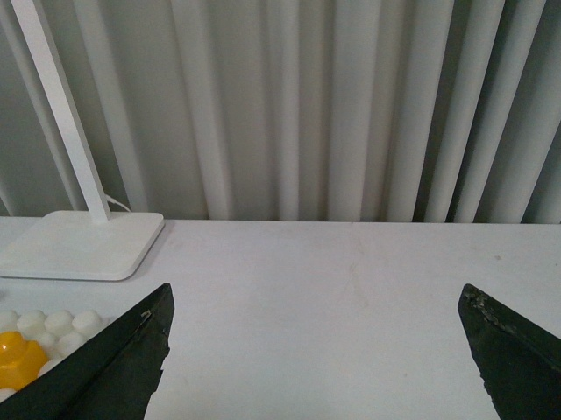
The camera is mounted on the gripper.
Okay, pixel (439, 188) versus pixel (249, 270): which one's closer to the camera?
Pixel (249, 270).
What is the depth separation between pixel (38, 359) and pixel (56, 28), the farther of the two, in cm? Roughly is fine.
Estimated 19 centimeters.
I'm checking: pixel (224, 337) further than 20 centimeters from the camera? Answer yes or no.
Yes
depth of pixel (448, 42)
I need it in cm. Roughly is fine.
It's about 50 centimeters away.
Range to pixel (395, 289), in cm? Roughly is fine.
About 46 centimeters.
